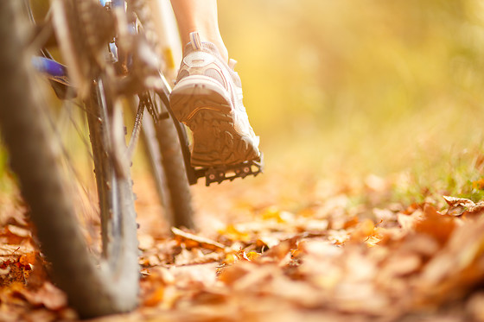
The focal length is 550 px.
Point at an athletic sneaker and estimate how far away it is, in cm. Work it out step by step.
Pixel: (213, 108)
Opposite edges: (190, 34), (230, 163)
Span in pixels = √((230 − 190)² + (163 − 34)²) = 135 px
Physical span ≈ 18.9 cm
Depth = focal length × physical span / span in pixels = 550 × 18.9 / 135 = 77.0 cm
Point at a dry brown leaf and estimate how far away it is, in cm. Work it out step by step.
Pixel: (196, 241)
Opposite edges: (171, 230), (224, 249)
Span in pixels = √((224 − 171)² + (249 − 230)²) = 56 px
Physical span ≈ 8.5 cm
Depth = focal length × physical span / span in pixels = 550 × 8.5 / 56 = 83.5 cm
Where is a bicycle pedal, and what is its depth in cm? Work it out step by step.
Pixel: (232, 171)
Opposite edges: (200, 176), (263, 166)
Span in pixels = √((263 − 200)² + (176 − 166)²) = 64 px
Physical span ≈ 9.8 cm
Depth = focal length × physical span / span in pixels = 550 × 9.8 / 64 = 84.2 cm
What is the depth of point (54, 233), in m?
0.524
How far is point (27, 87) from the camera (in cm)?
51.8
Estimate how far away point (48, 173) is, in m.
0.521
